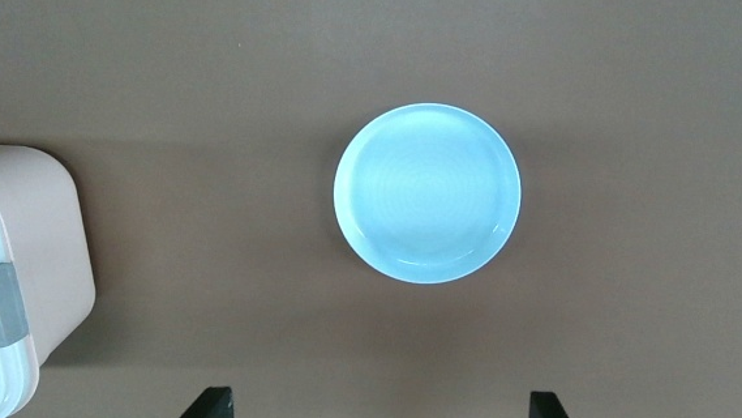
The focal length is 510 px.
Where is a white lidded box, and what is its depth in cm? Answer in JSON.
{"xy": [30, 268], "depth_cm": 40.9}
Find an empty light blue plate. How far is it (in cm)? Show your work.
Pixel: (427, 192)
Opposite edges: (333, 193), (520, 193)
Size in the image = 520 - 333 = 187 px
True size ~ 18.7 cm
Depth = focal length * true size / size in the image = 510 * 18.7 / 187 = 51.0 cm
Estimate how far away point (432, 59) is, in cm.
47.6
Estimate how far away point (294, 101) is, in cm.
48.6
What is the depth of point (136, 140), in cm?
49.4
